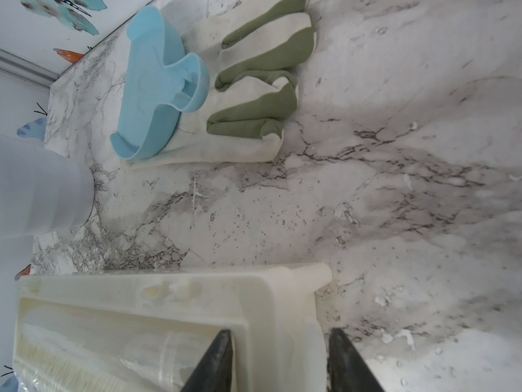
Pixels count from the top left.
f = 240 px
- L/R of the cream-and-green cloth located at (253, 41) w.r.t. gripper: left
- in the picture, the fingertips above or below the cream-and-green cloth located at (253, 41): below
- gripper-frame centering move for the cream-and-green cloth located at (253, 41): 0.019 m left and 0.115 m up
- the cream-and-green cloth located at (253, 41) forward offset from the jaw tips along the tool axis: 0.158 m
